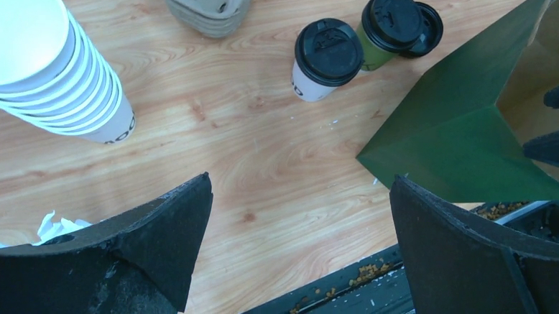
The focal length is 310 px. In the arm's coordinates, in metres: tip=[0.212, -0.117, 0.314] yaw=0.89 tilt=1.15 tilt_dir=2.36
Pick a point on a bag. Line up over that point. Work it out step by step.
Bag: pixel (451, 136)
Spot straight below the gripper: (255, 208)
Offset right in the picture ~ 0.167 m
Offset up in the picture ~ 0.061 m
Picture right, in the arm's axes = (cos(yaw), sin(yaw)) = (cos(0.89), sin(0.89)) = (0.629, 0.777)
Picture up, in the arm's axes = (-sin(yaw), cos(yaw)) = (-0.777, 0.629)
Move = offset right * picture right + offset up * picture up = 0.167 * (0.629, 0.777) + 0.061 * (-0.777, 0.629) = (0.058, 0.168) m
New position = tip + move = (0.212, -0.117) + (0.058, 0.168) = (0.270, 0.051) m
Distance to move = sqrt(0.058**2 + 0.168**2) = 0.178 m
Lined up already (within 0.02 m)? 0.178 >= 0.02, so no
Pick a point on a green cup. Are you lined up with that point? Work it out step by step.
Green cup: pixel (390, 28)
Spot straight below the gripper: (255, 208)
Offset right in the picture ~ 0.161 m
Offset up in the picture ~ 0.235 m
Picture right, in the arm's axes = (cos(yaw), sin(yaw)) = (cos(0.89), sin(0.89)) = (0.629, 0.777)
Picture up, in the arm's axes = (-sin(yaw), cos(yaw)) = (-0.777, 0.629)
Move = offset right * picture right + offset up * picture up = 0.161 * (0.629, 0.777) + 0.235 * (-0.777, 0.629) = (-0.081, 0.273) m
New position = tip + move = (0.212, -0.117) + (-0.081, 0.273) = (0.131, 0.156) m
Distance to move = sqrt((-0.081)**2 + 0.273**2) = 0.285 m
Lined up (within 0.02 m)? 0.285 >= 0.02, so no
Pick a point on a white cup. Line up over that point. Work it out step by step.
White cup: pixel (32, 34)
Spot straight below the gripper: (255, 208)
Offset right in the picture ~ -0.172 m
Offset up in the picture ~ 0.103 m
Picture right, in the arm's axes = (cos(yaw), sin(yaw)) = (cos(0.89), sin(0.89)) = (0.629, 0.777)
Picture up, in the arm's axes = (-sin(yaw), cos(yaw)) = (-0.777, 0.629)
Move = offset right * picture right + offset up * picture up = -0.172 * (0.629, 0.777) + 0.103 * (-0.777, 0.629) = (-0.188, -0.069) m
New position = tip + move = (0.212, -0.117) + (-0.188, -0.069) = (0.024, -0.186) m
Distance to move = sqrt((-0.188)**2 + (-0.069)**2) = 0.200 m
Lined up already (within 0.02 m)? 0.200 >= 0.02, so no
